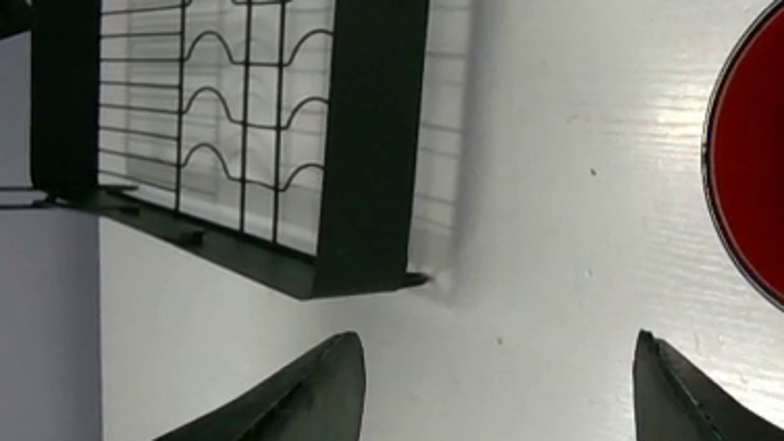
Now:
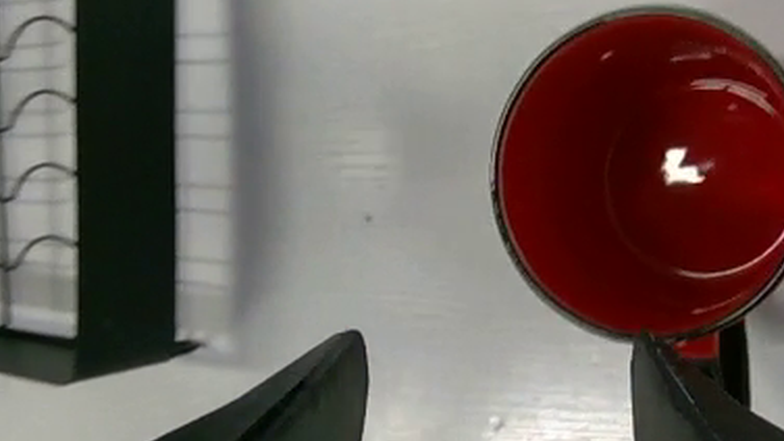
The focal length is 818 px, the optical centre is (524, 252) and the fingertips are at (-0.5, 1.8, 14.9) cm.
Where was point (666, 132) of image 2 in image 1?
out of view
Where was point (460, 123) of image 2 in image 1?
[699, 77]
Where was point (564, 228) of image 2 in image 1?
out of view
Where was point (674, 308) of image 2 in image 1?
out of view
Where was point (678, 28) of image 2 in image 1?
out of view
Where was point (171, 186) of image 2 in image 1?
[415, 126]
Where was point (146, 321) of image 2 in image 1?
[378, 251]
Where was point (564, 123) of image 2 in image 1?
out of view
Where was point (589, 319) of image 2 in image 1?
out of view
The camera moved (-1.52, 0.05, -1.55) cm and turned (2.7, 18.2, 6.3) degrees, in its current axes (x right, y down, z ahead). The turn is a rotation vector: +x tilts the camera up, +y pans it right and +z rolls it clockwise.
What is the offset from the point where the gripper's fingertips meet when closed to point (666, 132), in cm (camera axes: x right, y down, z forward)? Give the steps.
In image 1: out of view, so can't triangulate
Depth by eye: about 28.6 cm
Right of the camera = (x - centre x) * depth / focal length = (666 - 524) * 28.6 / 818 = 5.0 cm
Down from the camera = (y - centre y) * depth / focal length = (132 - 252) * 28.6 / 818 = -4.2 cm
From the fingertips = (right, down, depth) - fingertips = (5.0, -4.2, 28.6) - (-0.5, 1.8, 14.9) = (5.5, -6.0, 13.7) cm
Between the fingers? no
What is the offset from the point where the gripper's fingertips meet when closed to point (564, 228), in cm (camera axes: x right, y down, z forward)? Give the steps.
In image 1: out of view, so can't triangulate
Depth by eye: about 25.7 cm
Right of the camera = (x - centre x) * depth / focal length = (564 - 524) * 25.7 / 818 = 1.3 cm
Down from the camera = (y - centre y) * depth / focal length = (228 - 252) * 25.7 / 818 = -0.8 cm
From the fingertips = (right, down, depth) - fingertips = (1.3, -0.8, 25.7) - (-0.5, 1.8, 14.9) = (1.8, -2.6, 10.8) cm
Between the fingers? no
